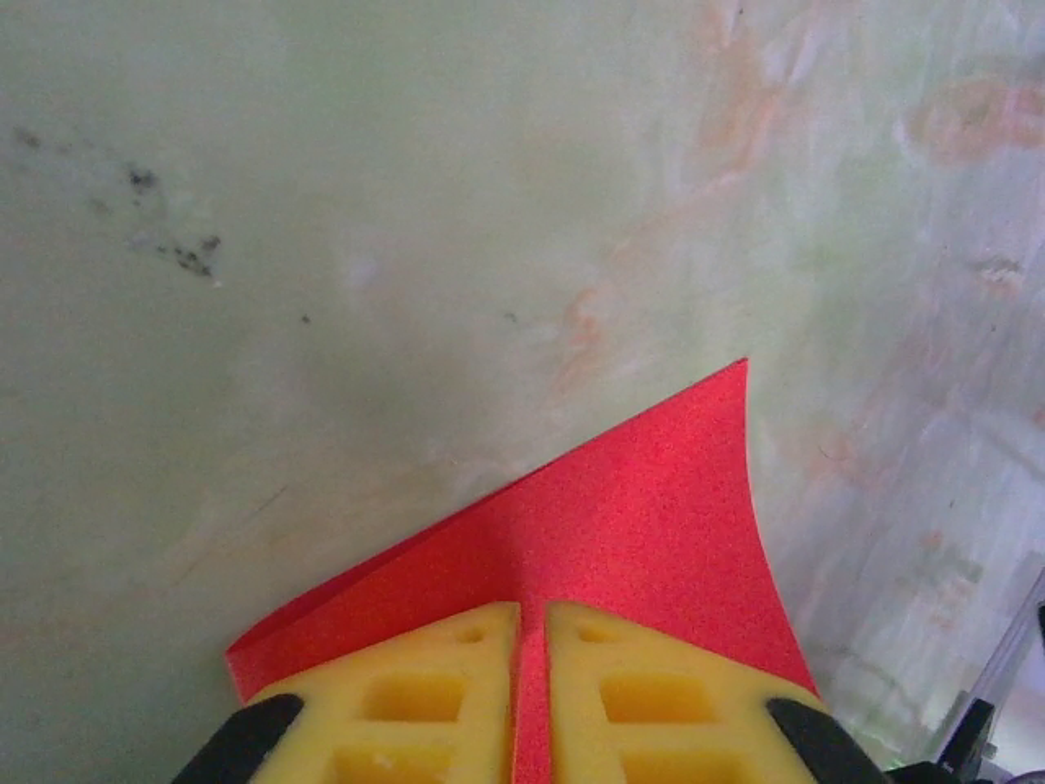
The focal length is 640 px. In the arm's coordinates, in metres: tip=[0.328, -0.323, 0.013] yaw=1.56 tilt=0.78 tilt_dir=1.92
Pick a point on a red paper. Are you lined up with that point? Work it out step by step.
Red paper: at (632, 526)
Where the gripper would land if lowered vertically: (529, 592)
Error right in the picture ≈ 0.023 m
Error up in the picture ≈ 0.003 m
Picture right, in the arm's axes = (cos(yaw), sin(yaw)) = (cos(1.56), sin(1.56)) = (0.011, 1.000)
Picture up, in the arm's axes = (-sin(yaw), cos(yaw)) = (-1.000, 0.011)
Move = error right × picture right + error up × picture up = 0.023 × (0.011, 1.000) + 0.003 × (-1.000, 0.011) = (-0.003, 0.023) m
Target = tip + move = (0.328, -0.323) + (-0.003, 0.023) = (0.325, -0.300) m
Distance to move = √((-0.003)² + 0.023²) = 0.023 m
Lined up (within 0.02 m)? 0.023 ≥ 0.02, so no
